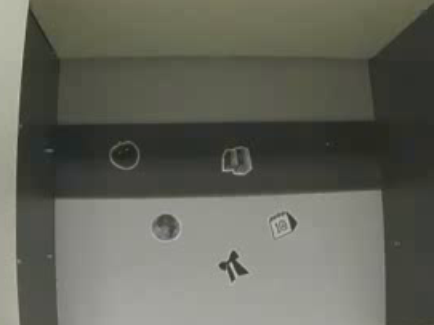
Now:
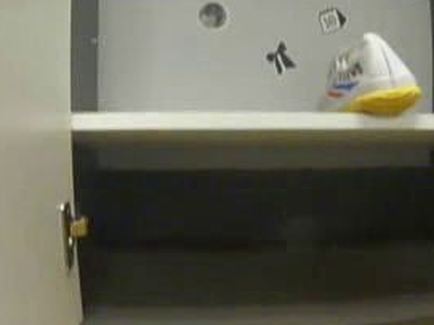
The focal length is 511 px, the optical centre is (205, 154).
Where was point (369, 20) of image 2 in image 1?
[319, 221]
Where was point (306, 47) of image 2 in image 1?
[258, 253]
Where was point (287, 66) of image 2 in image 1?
[239, 273]
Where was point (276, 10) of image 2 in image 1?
[227, 218]
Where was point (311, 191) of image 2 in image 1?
out of view
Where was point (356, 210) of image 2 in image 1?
out of view
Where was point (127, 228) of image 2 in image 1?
out of view
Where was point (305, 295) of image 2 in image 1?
out of view
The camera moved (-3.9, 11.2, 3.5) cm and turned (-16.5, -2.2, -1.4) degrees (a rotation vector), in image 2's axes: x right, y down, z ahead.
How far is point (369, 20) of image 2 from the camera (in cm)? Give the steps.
Same point in image 1: (319, 221)
Lens distortion: too large to triangulate
Depth by eye ~ 66.0 cm
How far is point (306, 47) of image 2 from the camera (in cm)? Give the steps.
Same point in image 1: (258, 253)
Lens distortion: too large to triangulate
Depth by eye ~ 66.8 cm
